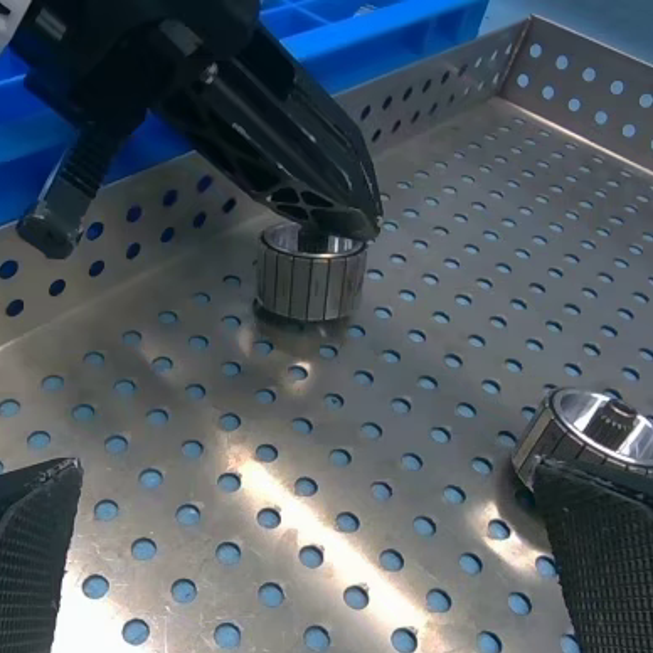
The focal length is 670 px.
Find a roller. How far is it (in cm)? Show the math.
Location: (308, 273)
Opposite edges: (256, 269), (363, 285)
Span in pixels = √((363 - 256)² + (285 - 269)²) = 108 px
Real span ≈ 3.8 cm
Distance = focal length × real span / span in pixels = 670 × 3.8 / 108 = 23.6 cm
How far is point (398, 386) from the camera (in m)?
0.229
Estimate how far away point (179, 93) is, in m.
0.175
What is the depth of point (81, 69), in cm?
17.1
